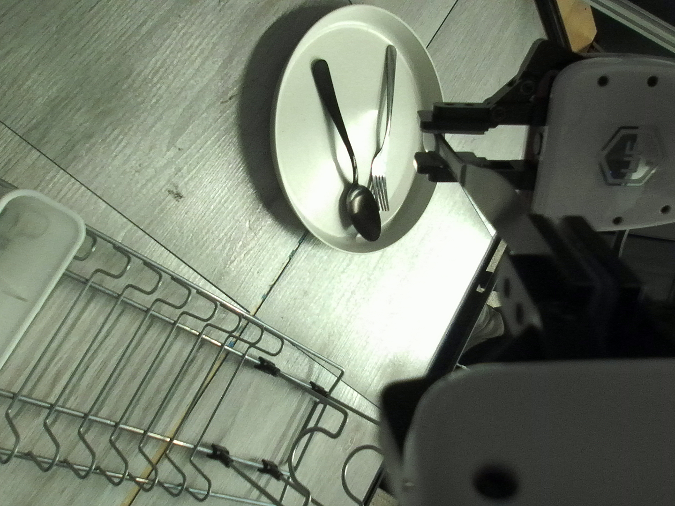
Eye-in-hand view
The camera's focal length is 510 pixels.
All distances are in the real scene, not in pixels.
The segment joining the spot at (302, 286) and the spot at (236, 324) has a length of 8.4 cm.
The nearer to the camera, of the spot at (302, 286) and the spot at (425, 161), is the spot at (425, 161).
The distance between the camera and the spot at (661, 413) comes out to 7.1 cm.
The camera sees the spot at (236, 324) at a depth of 48.6 cm.
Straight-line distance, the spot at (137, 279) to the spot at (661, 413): 40.0 cm.
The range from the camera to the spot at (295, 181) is 50.5 cm.
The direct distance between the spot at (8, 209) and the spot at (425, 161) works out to 27.2 cm.
